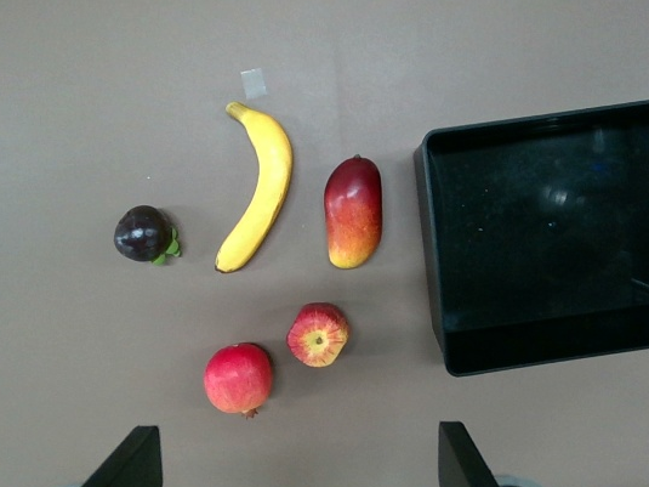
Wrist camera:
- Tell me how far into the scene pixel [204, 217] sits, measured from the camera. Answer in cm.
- 55.7 cm
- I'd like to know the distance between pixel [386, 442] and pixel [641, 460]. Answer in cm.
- 32.7 cm
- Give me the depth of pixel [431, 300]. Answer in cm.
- 54.9 cm
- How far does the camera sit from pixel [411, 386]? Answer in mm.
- 578 mm
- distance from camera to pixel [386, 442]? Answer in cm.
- 59.0 cm
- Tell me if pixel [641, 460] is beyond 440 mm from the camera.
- Yes
